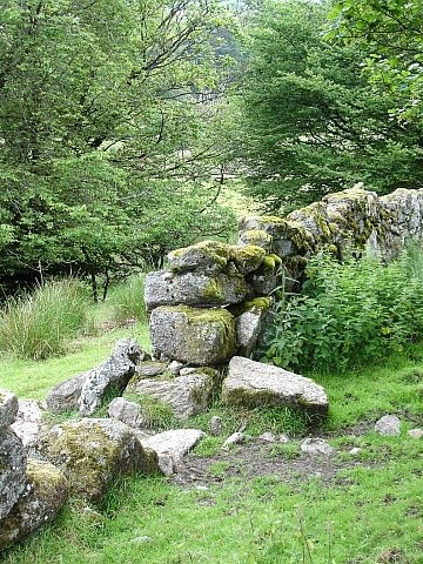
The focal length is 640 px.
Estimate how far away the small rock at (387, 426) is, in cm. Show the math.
Edges: (374, 425), (401, 425)
Actual span ~ 21.6 cm
Span in pixels = 401 - 374 = 27 px
Depth = focal length * actual span / span in pixels = 640 * 21.6 / 27 = 512.0 cm
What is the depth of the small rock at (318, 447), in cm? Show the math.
Edges: (300, 448), (333, 448)
Actual span ~ 25.3 cm
Span in pixels = 333 - 300 = 33 px
Depth = focal length * actual span / span in pixels = 640 * 25.3 / 33 = 490.7 cm
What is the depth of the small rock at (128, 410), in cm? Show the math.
Edges: (108, 404), (145, 421)
Actual span ~ 35.2 cm
Span in pixels = sqrt((145 - 108)**2 + (421 - 404)**2) = 41 px
Depth = focal length * actual span / span in pixels = 640 * 35.2 / 41 = 549.5 cm
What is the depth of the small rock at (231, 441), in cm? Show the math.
Edges: (221, 446), (244, 436)
Actual span ~ 20.0 cm
Span in pixels = sqrt((244 - 221)**2 + (446 - 436)**2) = 25 px
Depth = focal length * actual span / span in pixels = 640 * 20.0 / 25 = 512.0 cm
